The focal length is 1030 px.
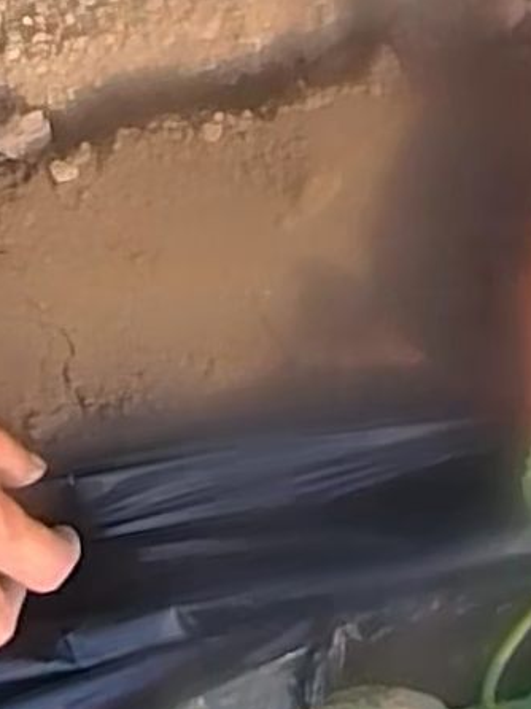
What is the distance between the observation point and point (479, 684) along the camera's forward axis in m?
0.42

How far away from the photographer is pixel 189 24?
16.92 inches

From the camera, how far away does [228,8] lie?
1.398 ft

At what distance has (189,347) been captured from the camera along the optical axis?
0.47m

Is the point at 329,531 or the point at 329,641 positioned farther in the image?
the point at 329,531

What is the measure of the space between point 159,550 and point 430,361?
14.5 cm

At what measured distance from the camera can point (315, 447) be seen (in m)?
0.47

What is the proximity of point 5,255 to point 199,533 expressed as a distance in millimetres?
148

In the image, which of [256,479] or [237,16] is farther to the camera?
[256,479]

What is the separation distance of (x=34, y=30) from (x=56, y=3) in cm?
1.6

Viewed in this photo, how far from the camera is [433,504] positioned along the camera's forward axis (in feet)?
1.49

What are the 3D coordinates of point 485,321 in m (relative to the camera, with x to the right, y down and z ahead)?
(0.098, -0.014, 0.452)

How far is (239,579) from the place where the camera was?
1.522 ft

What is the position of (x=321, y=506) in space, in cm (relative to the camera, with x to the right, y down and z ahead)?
(2.6, 6.7, 46.8)

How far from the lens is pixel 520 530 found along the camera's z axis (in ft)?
1.42

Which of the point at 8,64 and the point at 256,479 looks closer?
the point at 8,64

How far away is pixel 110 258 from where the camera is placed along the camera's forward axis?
446 mm

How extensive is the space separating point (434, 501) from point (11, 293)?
0.20 meters

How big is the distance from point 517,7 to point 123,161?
184 mm

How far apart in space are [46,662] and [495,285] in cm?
24.3

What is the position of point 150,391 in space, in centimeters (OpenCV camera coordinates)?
(-5.2, 1.6, 47.9)
